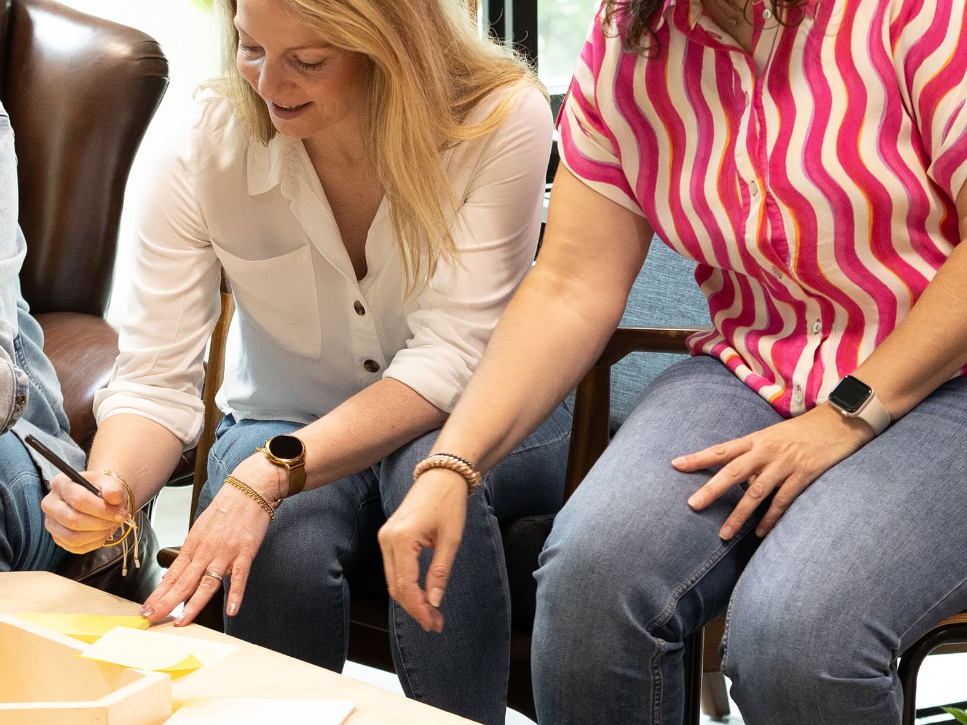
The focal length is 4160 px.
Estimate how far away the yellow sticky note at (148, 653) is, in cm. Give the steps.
Endpoints: (91, 645), (202, 664)
Real span: about 10.0 cm
Span in pixels = sqrt((202 - 91)^2 + (664 - 645)^2) = 113 px
Depth = focal length * real span / span in pixels = 4160 * 10.0 / 113 = 368.1 cm
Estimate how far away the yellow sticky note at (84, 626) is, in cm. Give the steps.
Endpoints: (18, 618), (150, 623)
Real span: about 12.0 cm
Span in pixels = sqrt((150 - 18)^2 + (623 - 618)^2) = 132 px
Depth = focal length * real span / span in pixels = 4160 * 12.0 / 132 = 378.2 cm
